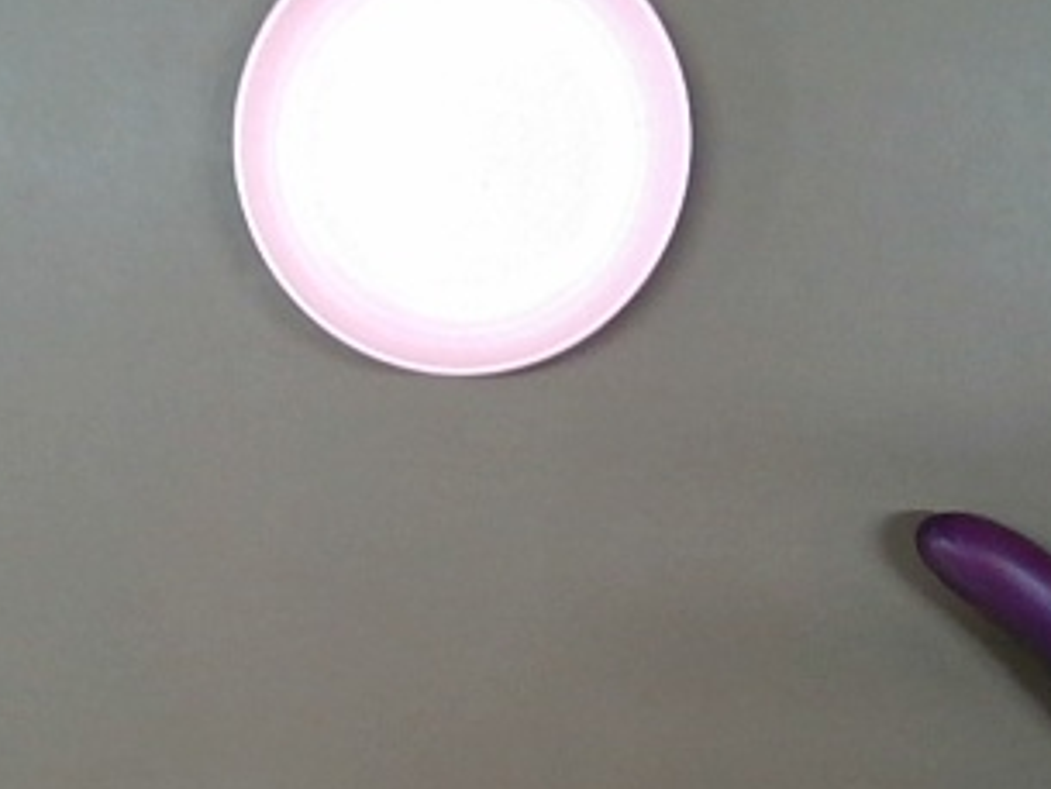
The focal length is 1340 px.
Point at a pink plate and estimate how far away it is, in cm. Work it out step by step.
Position in the image: (460, 111)
Edge pixels: (236, 141), (687, 141)
Span in the image = 687 - 236 = 451 px
True span: about 19.7 cm
Depth = focal length * true span / span in the image = 1340 * 19.7 / 451 = 58.5 cm
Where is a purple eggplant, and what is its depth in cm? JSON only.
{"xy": [997, 566], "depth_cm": 58.5}
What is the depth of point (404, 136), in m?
0.596
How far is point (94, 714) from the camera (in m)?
0.656
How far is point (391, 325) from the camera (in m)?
0.603
